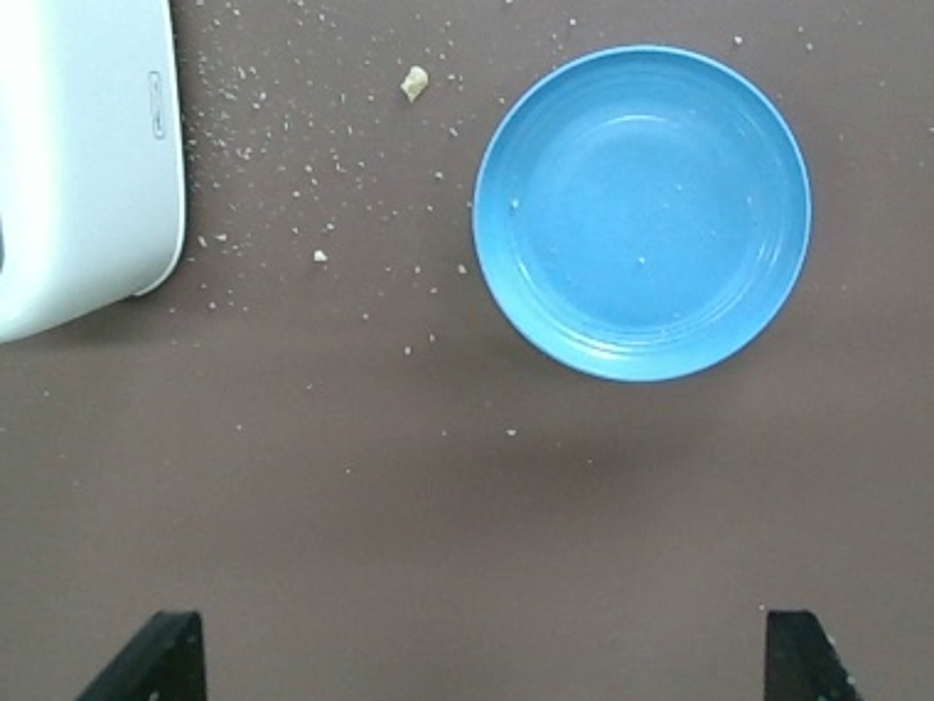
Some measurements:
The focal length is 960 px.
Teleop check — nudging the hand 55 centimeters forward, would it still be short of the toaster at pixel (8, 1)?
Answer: no
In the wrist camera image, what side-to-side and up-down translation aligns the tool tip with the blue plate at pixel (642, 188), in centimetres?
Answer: 6.6 centimeters to the right and 7.6 centimeters up to line up with the blue plate at pixel (642, 188).
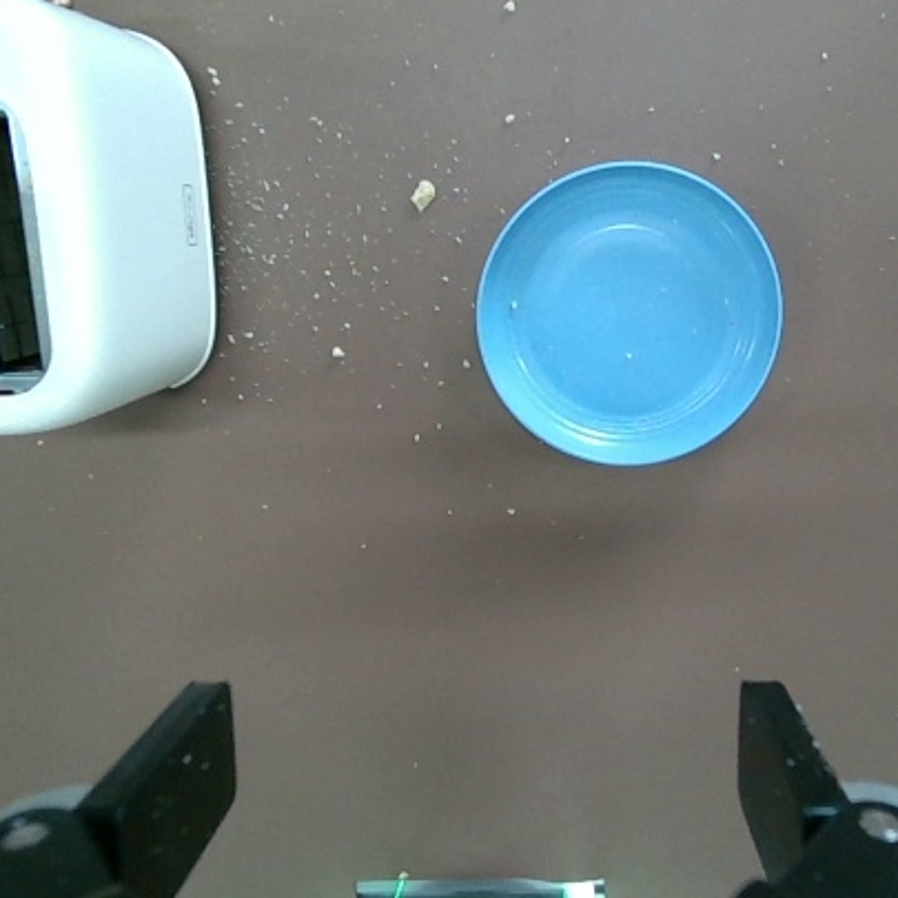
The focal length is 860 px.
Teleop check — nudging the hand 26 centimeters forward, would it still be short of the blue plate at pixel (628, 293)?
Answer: yes
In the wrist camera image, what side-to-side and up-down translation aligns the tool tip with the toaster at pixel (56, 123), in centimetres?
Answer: 22.6 centimeters to the left and 16.2 centimeters up to line up with the toaster at pixel (56, 123).
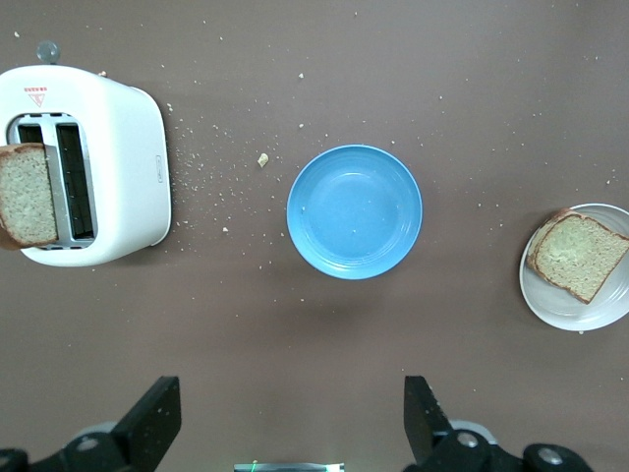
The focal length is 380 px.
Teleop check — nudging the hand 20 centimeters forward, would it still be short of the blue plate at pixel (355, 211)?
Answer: yes
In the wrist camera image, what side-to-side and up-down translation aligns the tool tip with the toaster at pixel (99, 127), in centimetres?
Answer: 22.7 centimeters to the left and 16.3 centimeters up to line up with the toaster at pixel (99, 127).
